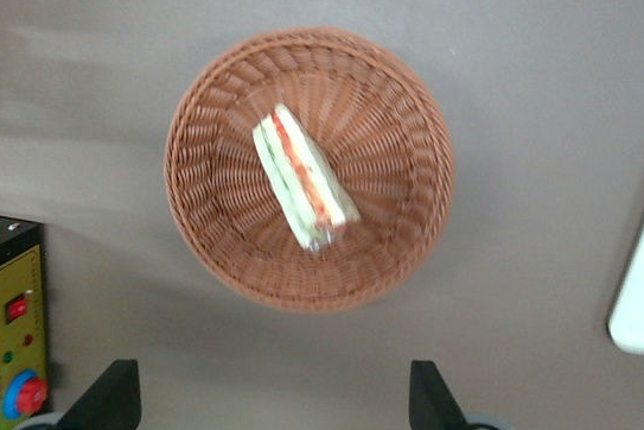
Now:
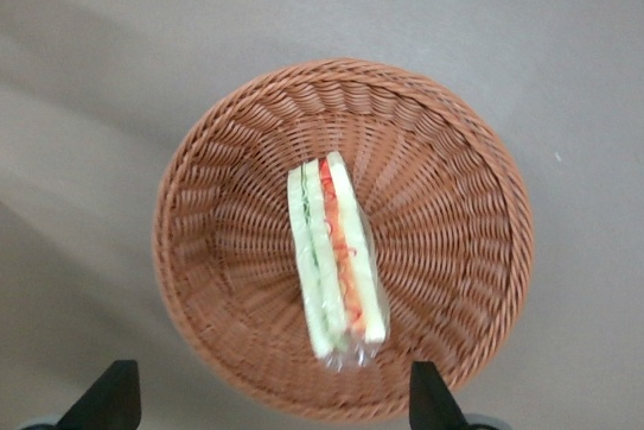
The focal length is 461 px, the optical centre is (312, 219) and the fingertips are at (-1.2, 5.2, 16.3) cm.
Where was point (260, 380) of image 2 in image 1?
[284, 294]
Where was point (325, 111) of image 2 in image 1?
[264, 76]
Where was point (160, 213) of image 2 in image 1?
[171, 191]
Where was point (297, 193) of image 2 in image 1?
[261, 143]
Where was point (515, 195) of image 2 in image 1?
[417, 91]
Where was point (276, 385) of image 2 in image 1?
[297, 294]
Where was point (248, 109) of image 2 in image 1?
[207, 94]
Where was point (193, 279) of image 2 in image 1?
[212, 234]
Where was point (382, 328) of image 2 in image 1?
[342, 214]
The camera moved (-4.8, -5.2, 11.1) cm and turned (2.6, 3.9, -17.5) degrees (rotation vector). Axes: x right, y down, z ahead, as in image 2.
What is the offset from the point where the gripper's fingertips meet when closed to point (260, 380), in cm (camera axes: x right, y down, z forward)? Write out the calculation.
Same point in image 1: (284, 294)
Lens distortion: small
Without the rotation = (284, 294) rotated by (-2.6, -3.9, 17.5) degrees = (228, 299)
Disparity in y = 299 − 380 = -81 px
Pixels from centre = 299 − 219 = 80 px
Depth = (focal length × move down − pixels from centre × move ahead) ÷ disparity = (461 × (-5.2) − 80 × 11.1) ÷ (-81) = (-2397.2 − 888) ÷ (-81) = -3285.2 ÷ (-81) = 40.6 cm
Right of the camera = (x − centre x) × depth ÷ focal length = (260 − 312) × 40.6 ÷ 461 = -4.6 cm
Down from the camera = (y − centre y) × depth ÷ focal length = (380 − 219) × 40.6 ÷ 461 = 14.2 cm
From the fingertips = (right, down, depth) − fingertips = (-4.6, 14.2, 40.6) − (-1.2, 5.2, 16.3) = (-3.4, 9.0, 24.3) cm
Would the fingertips close on that exact spot? no
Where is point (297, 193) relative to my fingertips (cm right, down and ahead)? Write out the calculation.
Same point in image 1: (261, 143)
Lens distortion: small
Without the rotation = (261, 143) rotated by (-2.6, -3.9, 17.5) degrees = (252, 147)
Disparity in y = 147 − 193 = -46 px
Pixels from centre = 147 − 219 = -72 px
Depth = (focal length × move down − pixels from centre × move ahead) ÷ disparity = (461 × (-5.2) − (-72) × 11.1) ÷ (-46) = (-2397.2 − (-799.2)) ÷ (-46) = -1598 ÷ (-46) = 34.7 cm
Right of the camera = (x − centre x) × depth ÷ focal length = (297 − 312) × 34.7 ÷ 461 = -1.1 cm
Down from the camera = (y − centre y) × depth ÷ focal length = (193 − 219) × 34.7 ÷ 461 = -2.0 cm
From the fingertips = (right, down, depth) − fingertips = (-1.1, -2.0, 34.7) − (-1.2, 5.2, 16.3) = (0.1, -7.2, 18.4) cm
Would the fingertips close on that exact spot? no
